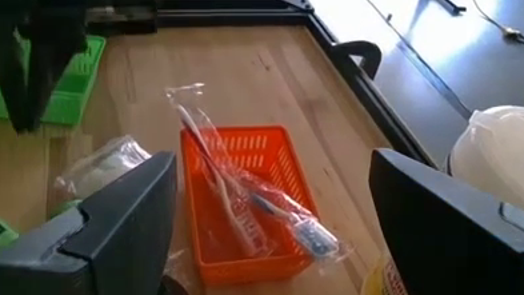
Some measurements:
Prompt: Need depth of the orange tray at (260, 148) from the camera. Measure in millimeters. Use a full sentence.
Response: From the lens, the orange tray at (260, 148) is about 466 mm away.

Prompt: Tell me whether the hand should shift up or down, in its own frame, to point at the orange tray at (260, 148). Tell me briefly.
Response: It's down in the gripper's frame.

